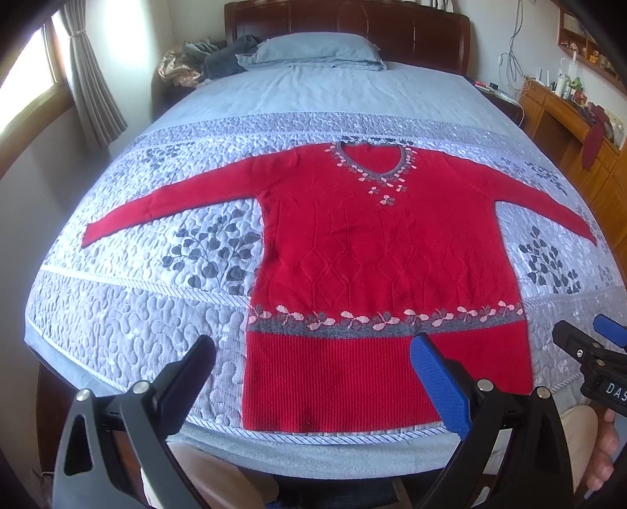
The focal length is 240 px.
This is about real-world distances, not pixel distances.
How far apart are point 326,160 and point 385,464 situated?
54.3 cm

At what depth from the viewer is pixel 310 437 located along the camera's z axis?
0.679 feet

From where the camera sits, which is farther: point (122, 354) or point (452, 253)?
point (452, 253)

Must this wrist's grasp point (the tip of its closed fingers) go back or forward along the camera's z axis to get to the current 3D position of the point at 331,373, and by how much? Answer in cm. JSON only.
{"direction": "forward", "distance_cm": 11.2}

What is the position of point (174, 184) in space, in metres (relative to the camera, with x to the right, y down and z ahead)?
(-0.310, -0.184, 0.453)

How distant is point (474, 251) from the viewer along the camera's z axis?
0.318 metres

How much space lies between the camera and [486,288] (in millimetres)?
283

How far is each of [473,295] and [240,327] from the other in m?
0.311

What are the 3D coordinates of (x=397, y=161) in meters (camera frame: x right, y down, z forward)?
(0.191, -0.236, 0.480)

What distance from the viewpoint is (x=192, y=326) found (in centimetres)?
27.0

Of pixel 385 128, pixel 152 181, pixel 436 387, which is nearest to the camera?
pixel 436 387

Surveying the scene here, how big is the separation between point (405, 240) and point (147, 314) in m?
0.391

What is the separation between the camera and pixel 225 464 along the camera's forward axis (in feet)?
0.639

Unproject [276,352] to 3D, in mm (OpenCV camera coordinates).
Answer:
(-39, 96, 253)

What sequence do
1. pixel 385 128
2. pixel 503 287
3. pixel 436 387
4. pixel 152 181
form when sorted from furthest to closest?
pixel 385 128 → pixel 152 181 → pixel 503 287 → pixel 436 387

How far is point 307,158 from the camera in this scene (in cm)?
49.4

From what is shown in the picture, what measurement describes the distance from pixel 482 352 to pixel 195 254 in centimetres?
42.7

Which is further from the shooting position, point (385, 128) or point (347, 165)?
point (385, 128)

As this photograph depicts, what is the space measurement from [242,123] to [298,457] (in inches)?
31.38

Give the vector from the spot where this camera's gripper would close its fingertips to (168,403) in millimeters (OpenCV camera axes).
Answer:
(-50, 13, -68)

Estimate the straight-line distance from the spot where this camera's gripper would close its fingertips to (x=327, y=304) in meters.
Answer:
0.159

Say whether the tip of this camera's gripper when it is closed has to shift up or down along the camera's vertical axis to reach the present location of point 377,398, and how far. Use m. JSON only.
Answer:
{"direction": "down", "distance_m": 0.108}

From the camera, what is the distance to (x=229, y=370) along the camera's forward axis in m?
0.243

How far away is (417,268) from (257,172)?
356mm

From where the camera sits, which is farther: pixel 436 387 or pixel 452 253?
pixel 452 253

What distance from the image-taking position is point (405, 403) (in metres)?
0.219

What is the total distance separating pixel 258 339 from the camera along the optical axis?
0.260 metres
